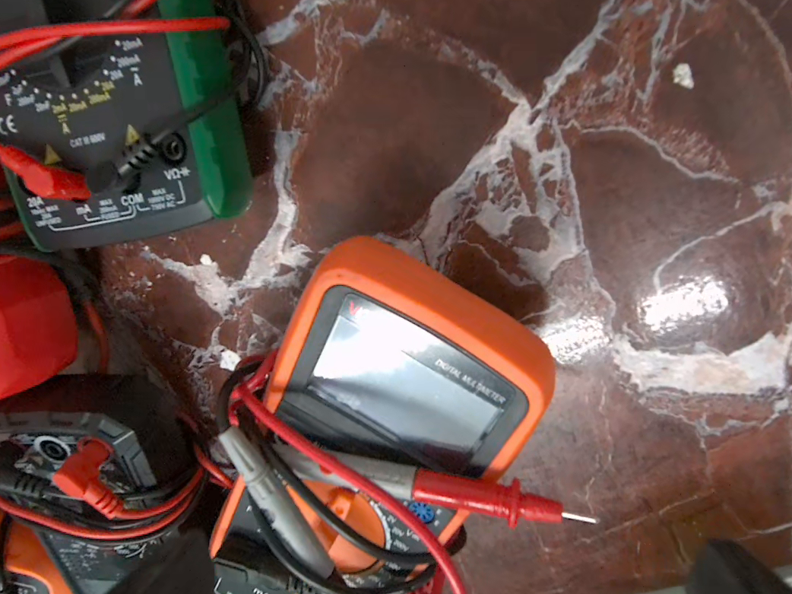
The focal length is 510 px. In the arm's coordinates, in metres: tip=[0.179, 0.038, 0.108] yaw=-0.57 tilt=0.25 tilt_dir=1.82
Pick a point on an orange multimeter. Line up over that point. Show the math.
Orange multimeter: at (410, 376)
Spot straight below the gripper: (487, 386)
Offset right in the picture ≈ -0.024 m
Offset up in the picture ≈ 0.000 m
Picture right, in the arm's axes = (cos(yaw), sin(yaw)) = (cos(-0.57), sin(-0.57)) = (0.842, -0.540)
Picture up, in the arm's axes = (-sin(yaw), cos(yaw)) = (0.540, 0.842)
Move = offset right · picture right + offset up · picture up = -0.024 · (0.842, -0.540) + 0.000 · (0.540, 0.842) = (-0.020, 0.013) m
Goal = tip + move = (0.179, 0.038) + (-0.020, 0.013) = (0.159, 0.051) m
Length of the move = √((-0.020)² + 0.013²) = 0.024 m
Already lined up (within 0.02 m)? 0.024 ≥ 0.02, so no
